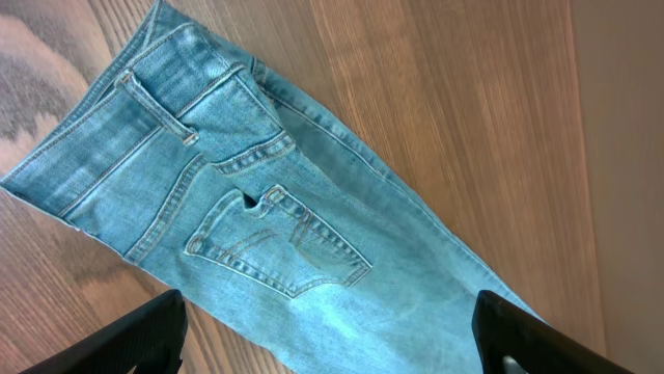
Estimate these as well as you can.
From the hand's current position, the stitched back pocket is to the left.
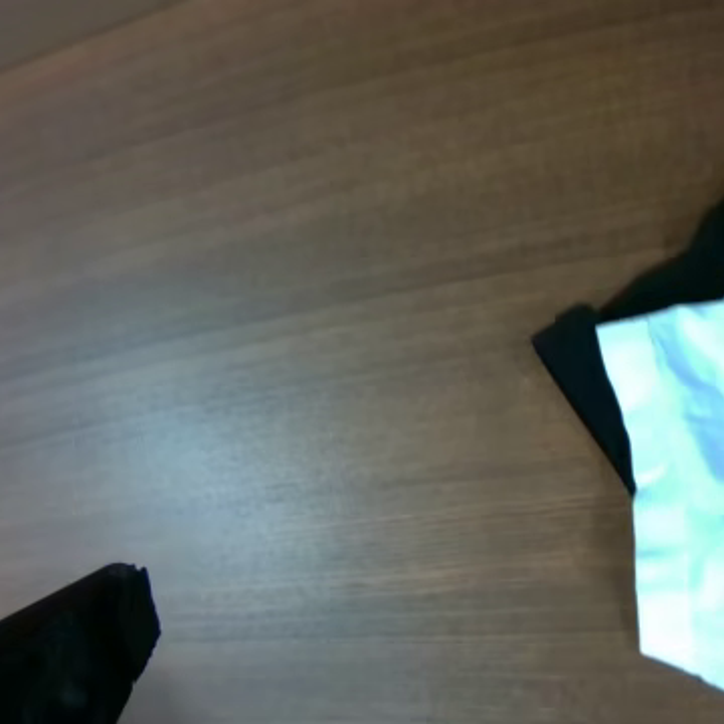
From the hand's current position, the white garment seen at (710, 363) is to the right.
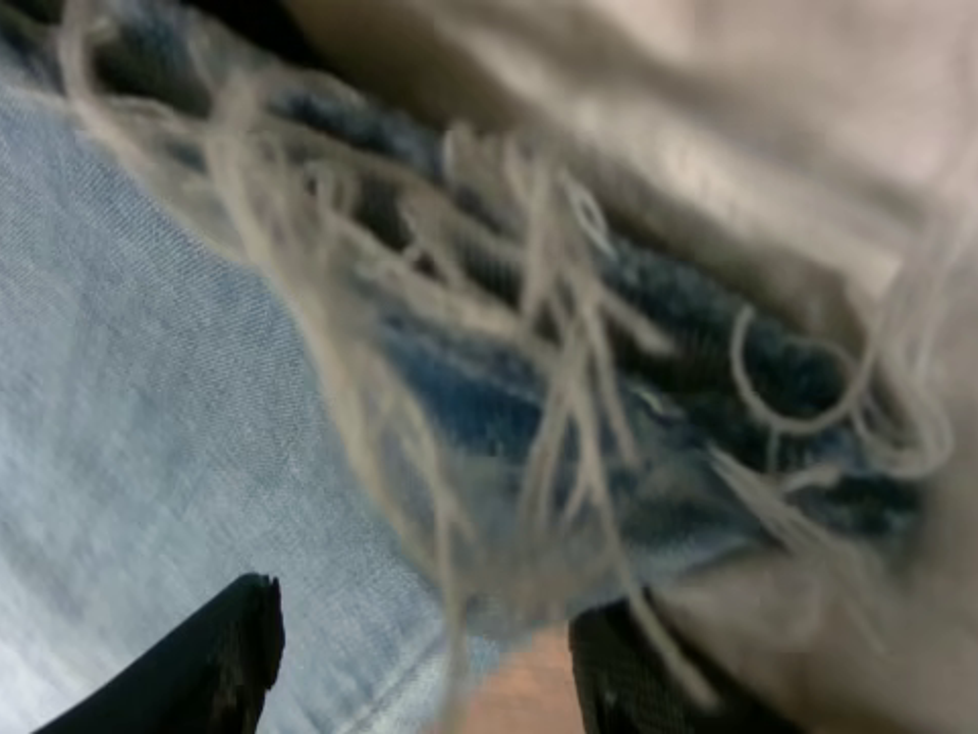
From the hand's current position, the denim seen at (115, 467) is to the left.
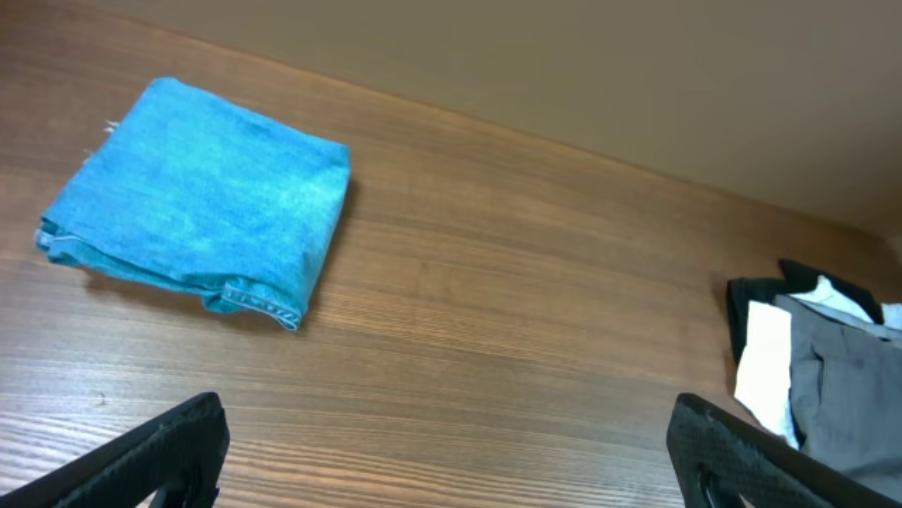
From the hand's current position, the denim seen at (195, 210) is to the left.
